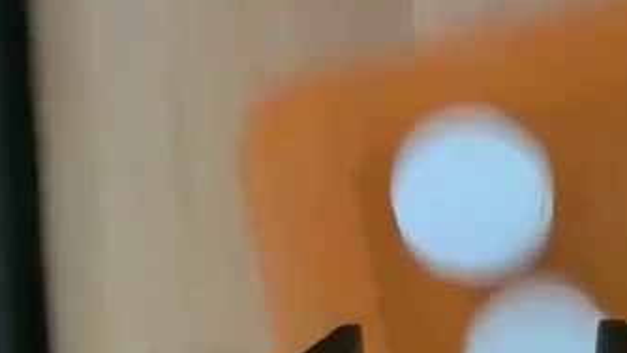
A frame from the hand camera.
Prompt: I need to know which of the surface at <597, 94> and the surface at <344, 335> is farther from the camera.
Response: The surface at <597, 94>, I'd say.

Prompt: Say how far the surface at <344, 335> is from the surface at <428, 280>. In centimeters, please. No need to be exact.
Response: It's about 10 centimeters.

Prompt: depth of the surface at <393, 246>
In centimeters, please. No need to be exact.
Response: About 20 centimeters.

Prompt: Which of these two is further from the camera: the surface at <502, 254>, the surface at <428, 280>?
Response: The surface at <428, 280> is the more distant one.

